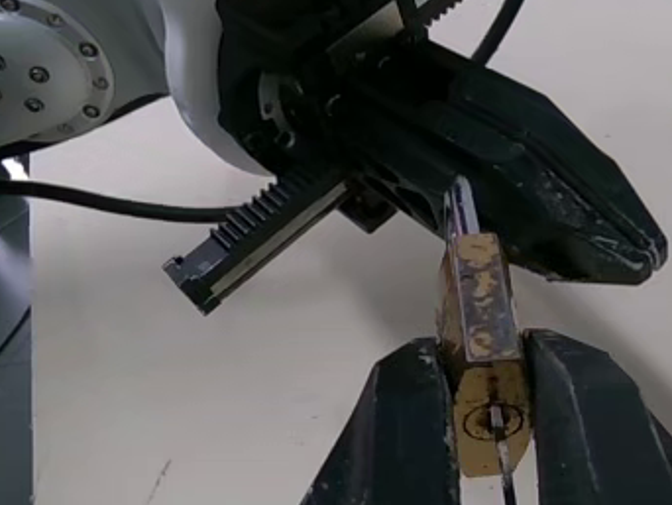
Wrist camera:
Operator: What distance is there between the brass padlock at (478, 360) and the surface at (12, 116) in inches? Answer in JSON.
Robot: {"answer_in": 7.6}
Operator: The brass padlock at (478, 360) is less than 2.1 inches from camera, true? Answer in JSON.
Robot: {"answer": false}
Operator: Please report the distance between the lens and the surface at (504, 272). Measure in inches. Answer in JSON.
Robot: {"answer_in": 4.0}
